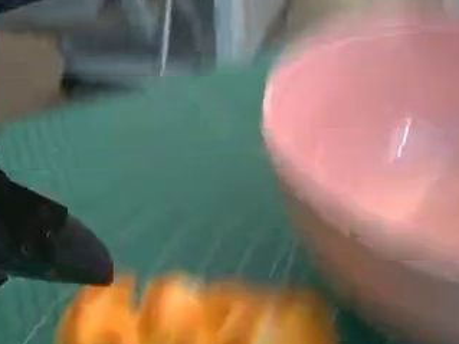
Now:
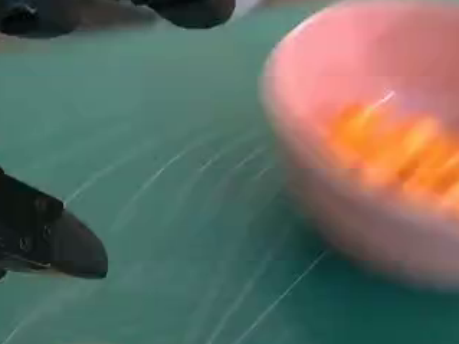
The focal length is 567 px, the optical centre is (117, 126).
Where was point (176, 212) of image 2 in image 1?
hidden
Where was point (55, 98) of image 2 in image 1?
[40, 173]
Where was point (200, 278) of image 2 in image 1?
out of view
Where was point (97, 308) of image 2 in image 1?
out of view
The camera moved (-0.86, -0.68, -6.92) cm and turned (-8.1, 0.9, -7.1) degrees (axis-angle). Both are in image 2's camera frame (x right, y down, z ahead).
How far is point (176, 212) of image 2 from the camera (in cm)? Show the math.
In image 1: hidden, so can't triangulate
Depth by eye: about 36.7 cm
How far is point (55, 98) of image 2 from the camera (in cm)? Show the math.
In image 1: (40, 173)
Lens distortion: small
Without the rotation = (40, 173) rotated by (8.1, -0.9, 7.1) degrees = (31, 82)
Shift in x = 31 - 55 = -24 px
Pixels from centre = 31 - 117 = -86 px
Depth = (focal length * move right - pixels from centre * move ahead) / shift = (567 * (-0.86) - (-86) * (-6.92)) / (-24) = (-487.62 - 595.12) / (-24) = -1082.74 / (-24) = 45.1 cm
